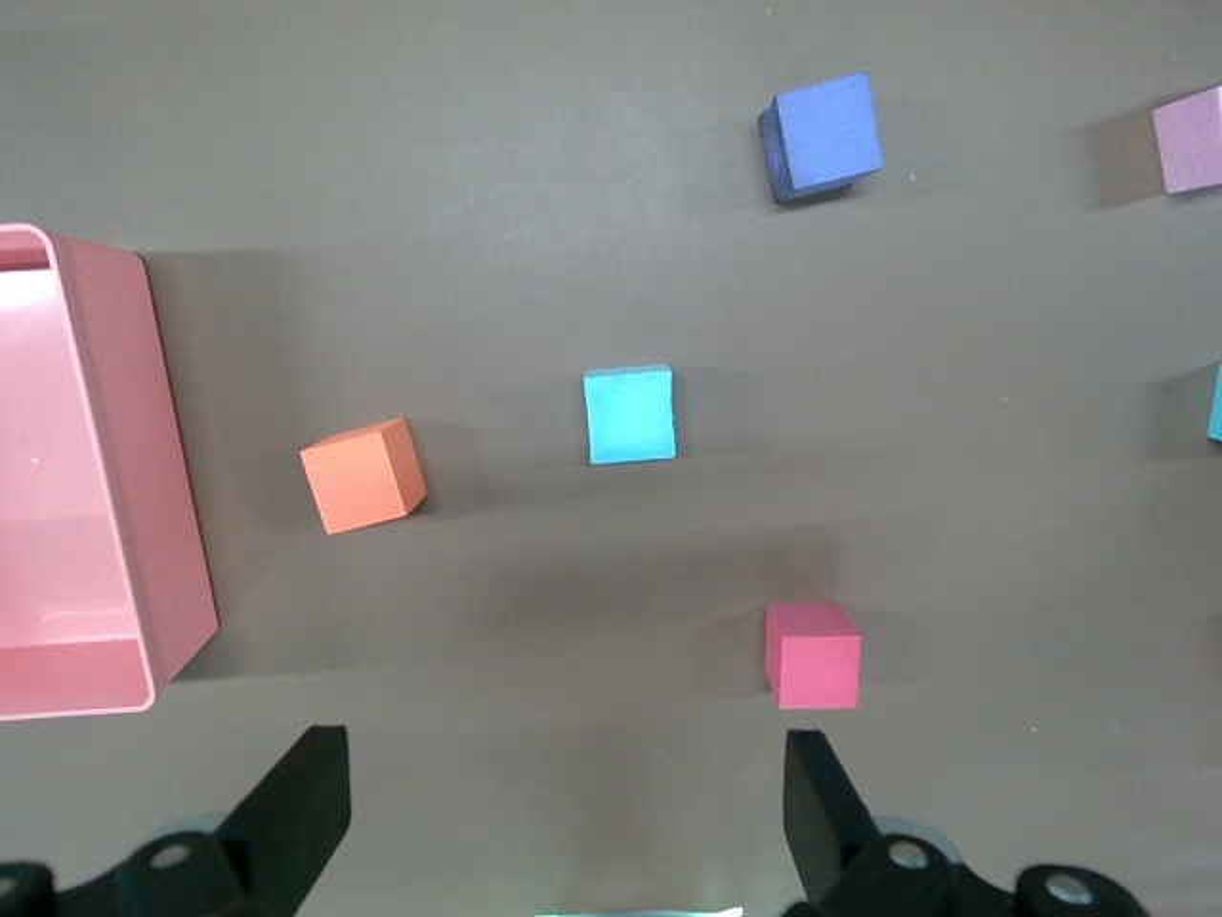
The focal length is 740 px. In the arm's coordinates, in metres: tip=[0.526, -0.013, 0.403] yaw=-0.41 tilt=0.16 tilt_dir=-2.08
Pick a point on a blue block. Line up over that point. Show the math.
Blue block: pixel (816, 128)
Spot straight below the gripper: (608, 434)
Offset right in the image ≈ 0.134 m
Offset up in the image ≈ 0.193 m
Image right, in the arm's axes = (cos(yaw), sin(yaw)) = (cos(-0.41), sin(-0.41)) = (0.917, -0.399)
Image up, in the arm's axes = (-sin(yaw), cos(yaw)) = (0.399, 0.917)
Move = offset right × image right + offset up × image up = 0.134 × (0.917, -0.399) + 0.193 × (0.399, 0.917) = (0.200, 0.124) m
New position = tip + move = (0.526, -0.013) + (0.200, 0.124) = (0.726, 0.111) m
Length of the move = √(0.200² + 0.124²) = 0.235 m
Already lined up (within 0.02 m)? 0.235 ≥ 0.02, so no
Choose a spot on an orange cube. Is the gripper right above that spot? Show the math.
Orange cube: pixel (367, 482)
Spot straight below the gripper: (608, 434)
Offset right in the image ≈ -0.168 m
Offset up in the image ≈ -0.030 m
Image right, in the arm's axes = (cos(yaw), sin(yaw)) = (cos(-0.41), sin(-0.41)) = (0.917, -0.399)
Image up, in the arm's axes = (-sin(yaw), cos(yaw)) = (0.399, 0.917)
Move = offset right × image right + offset up × image up = -0.168 × (0.917, -0.399) + (-0.030) × (0.399, 0.917) = (-0.166, 0.040) m
New position = tip + move = (0.526, -0.013) + (-0.166, 0.040) = (0.360, 0.027) m
Length of the move = √((-0.166)² + 0.040²) = 0.171 m
Lined up (within 0.02 m)? 0.171 ≥ 0.02, so no
